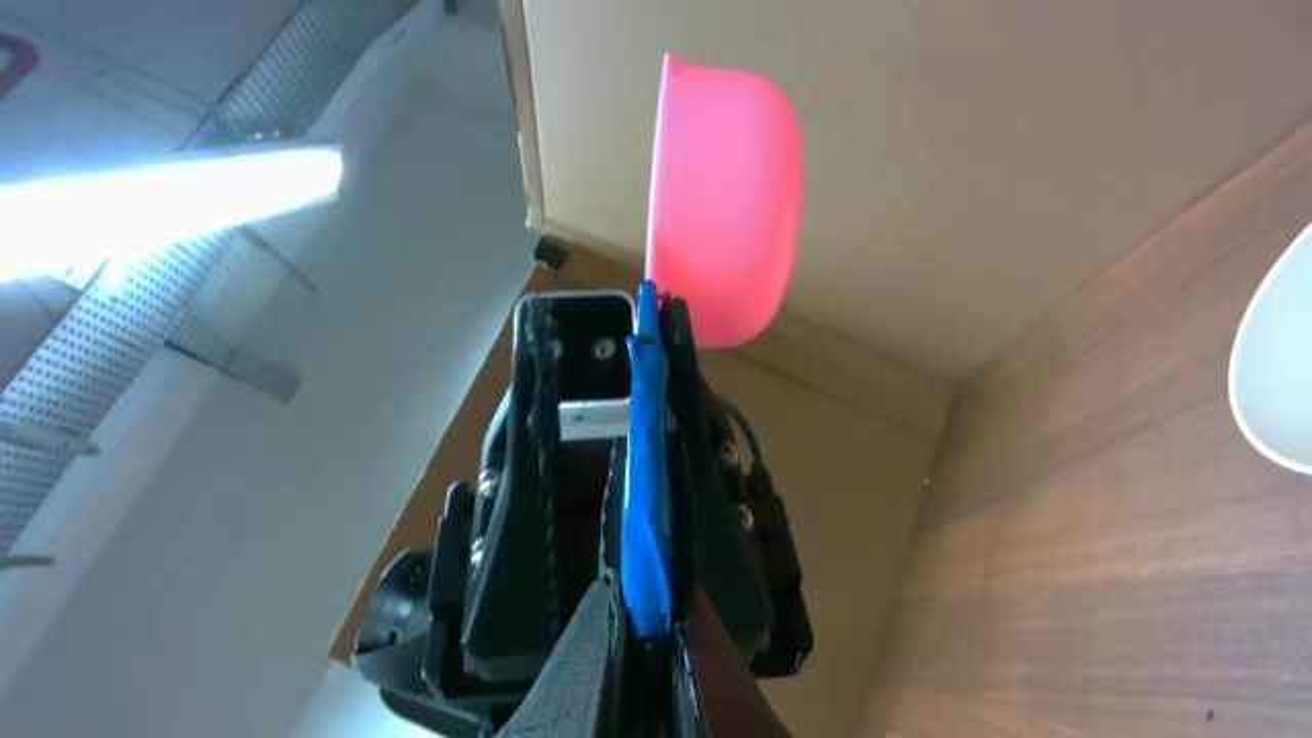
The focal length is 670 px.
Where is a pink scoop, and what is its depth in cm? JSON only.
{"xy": [726, 160], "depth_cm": 14.0}
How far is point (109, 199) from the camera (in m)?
1.439
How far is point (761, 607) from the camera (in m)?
0.155
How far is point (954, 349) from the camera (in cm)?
102.6
